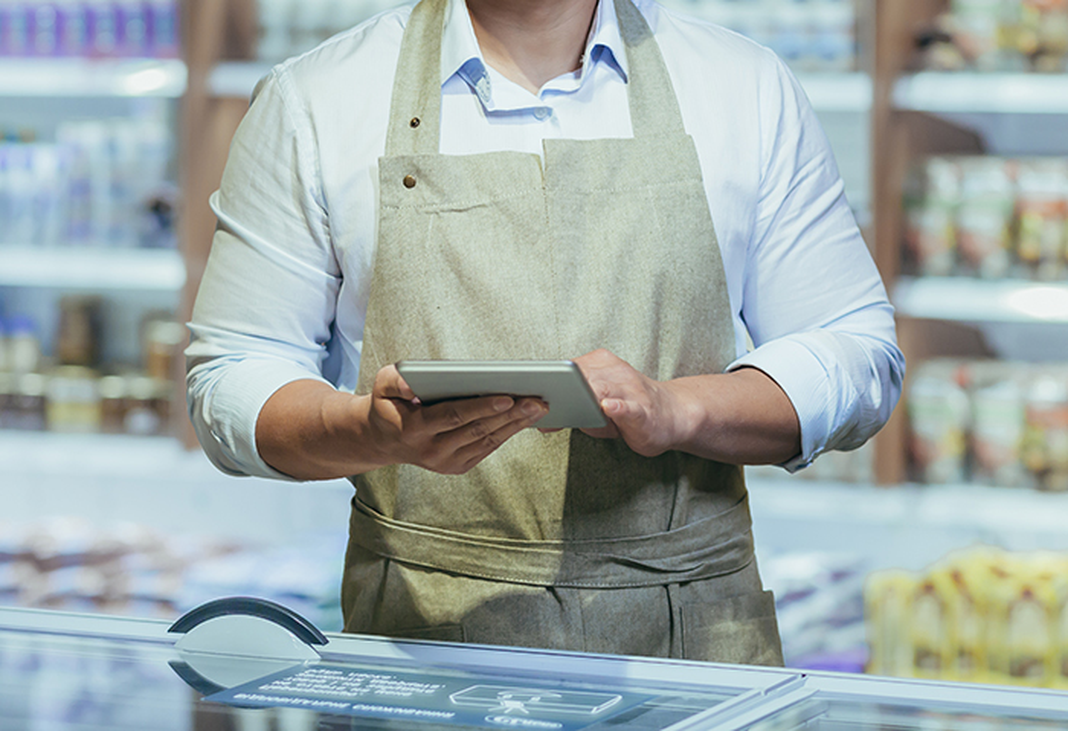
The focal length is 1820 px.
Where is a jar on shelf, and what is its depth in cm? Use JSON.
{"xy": [78, 331], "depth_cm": 328.3}
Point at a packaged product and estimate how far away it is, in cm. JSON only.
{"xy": [1026, 621], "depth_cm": 266.8}
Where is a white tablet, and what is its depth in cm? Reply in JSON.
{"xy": [510, 383], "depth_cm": 141.5}
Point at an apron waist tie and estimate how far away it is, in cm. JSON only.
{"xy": [568, 556], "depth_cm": 168.2}
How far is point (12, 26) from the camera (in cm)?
316.3
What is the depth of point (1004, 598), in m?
2.672
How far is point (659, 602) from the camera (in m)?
1.691
